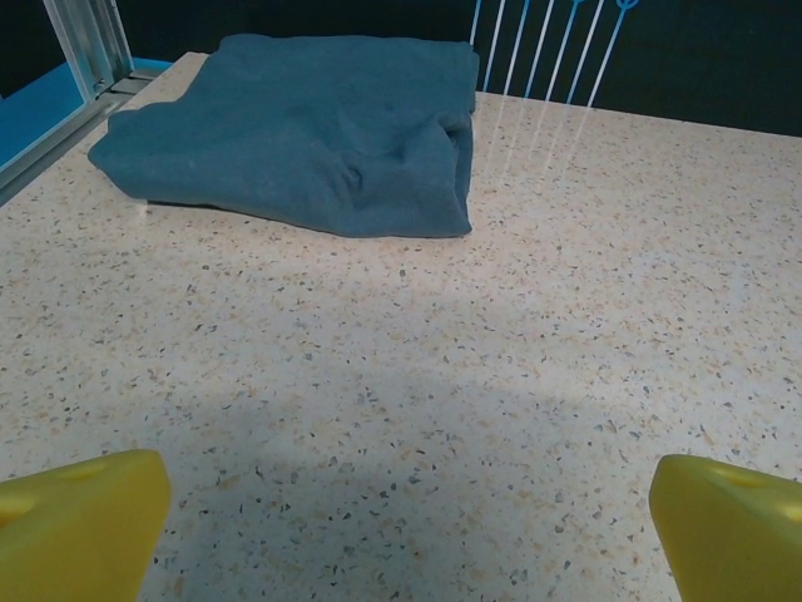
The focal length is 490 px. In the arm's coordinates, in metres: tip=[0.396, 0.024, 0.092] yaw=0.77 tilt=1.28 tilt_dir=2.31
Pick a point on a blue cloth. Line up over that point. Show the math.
Blue cloth: pixel (341, 137)
Where the gripper would land: (379, 599)
Gap right in the picture ≈ -0.033 m
Gap up in the picture ≈ 0.202 m
Picture right, in the arm's axes = (cos(yaw), sin(yaw)) = (cos(0.77), sin(0.77)) = (0.718, 0.696)
Picture up, in the arm's axes = (-sin(yaw), cos(yaw)) = (-0.696, 0.718)
Move = gap right · picture right + gap up · picture up = -0.033 · (0.718, 0.696) + 0.202 · (-0.696, 0.718) = (-0.164, 0.122) m
Goal = tip + move = (0.396, 0.024) + (-0.164, 0.122) = (0.232, 0.146) m
Distance to move = √((-0.164)² + 0.122²) = 0.204 m
Lined up before moving (within 0.02 m)? 0.204 ≥ 0.02, so no
